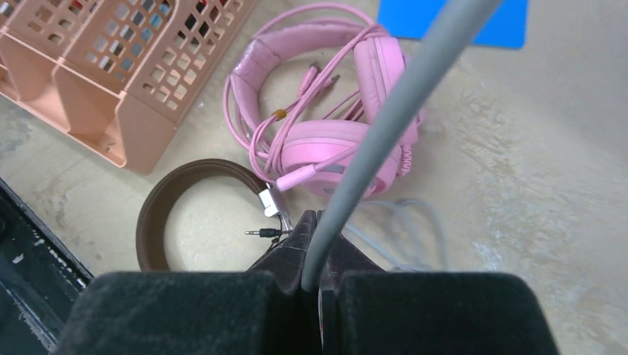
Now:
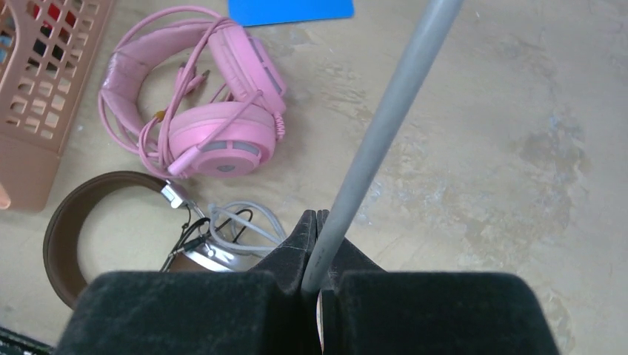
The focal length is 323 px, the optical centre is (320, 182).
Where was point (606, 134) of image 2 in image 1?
out of view
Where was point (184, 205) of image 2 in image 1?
[277, 215]
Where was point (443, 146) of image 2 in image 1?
[599, 236]
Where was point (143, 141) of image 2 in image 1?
[256, 139]
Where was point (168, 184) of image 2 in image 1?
[268, 188]
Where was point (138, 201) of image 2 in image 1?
[232, 193]
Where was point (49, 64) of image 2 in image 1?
[193, 39]
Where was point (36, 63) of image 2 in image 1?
[183, 36]
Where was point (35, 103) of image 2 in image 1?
[172, 73]
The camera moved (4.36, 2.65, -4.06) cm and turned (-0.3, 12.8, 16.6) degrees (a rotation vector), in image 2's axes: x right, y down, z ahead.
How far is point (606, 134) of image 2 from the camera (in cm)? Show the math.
Same point in image 1: out of view, so can't triangulate
Depth ≈ 40.8 cm
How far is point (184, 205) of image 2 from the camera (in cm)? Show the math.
Same point in image 1: (277, 215)
Lens distortion: small
Without the rotation = (277, 215) rotated by (0.3, -12.8, -16.6) degrees = (213, 237)
Disparity in y = 237 - 205 = 32 px
Pixels from centre = 237 - 182 = 55 px
Depth = (focal length · move down - pixels from centre · move ahead) / disparity = (323 · 2.65 - 55 · (-4.06)) / 32 = (855.95 - (-223.3)) / 32 = 1079.25 / 32 = 33.7 cm
